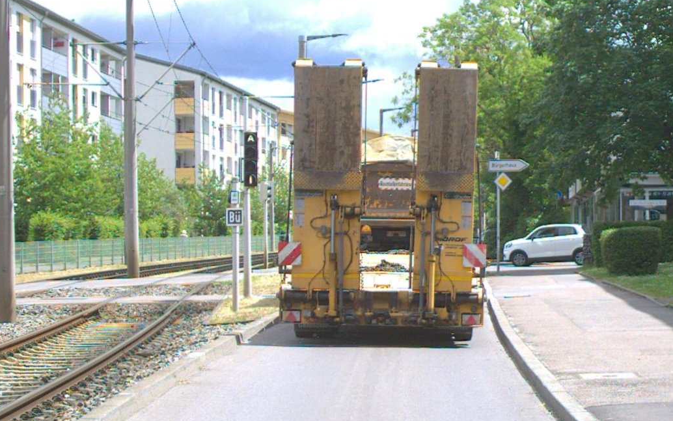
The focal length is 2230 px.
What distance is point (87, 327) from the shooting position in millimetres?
34935

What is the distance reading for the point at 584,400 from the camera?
1758 cm

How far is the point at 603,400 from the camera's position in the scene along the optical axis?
17752mm

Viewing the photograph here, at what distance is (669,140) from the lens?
224ft

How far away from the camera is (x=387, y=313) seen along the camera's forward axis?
27187 mm

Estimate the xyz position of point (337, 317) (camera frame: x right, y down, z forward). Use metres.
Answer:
(0.01, 1.29, 27.17)

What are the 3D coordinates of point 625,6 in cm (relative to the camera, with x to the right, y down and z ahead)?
(892, -627, 6886)

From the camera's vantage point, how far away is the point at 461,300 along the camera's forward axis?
27.1 meters

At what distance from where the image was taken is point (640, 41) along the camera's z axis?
6948 cm

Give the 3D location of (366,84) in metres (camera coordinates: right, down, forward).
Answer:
(0.36, -1.51, 26.95)

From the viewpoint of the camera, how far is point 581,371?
2098cm

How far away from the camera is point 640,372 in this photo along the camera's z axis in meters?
20.6
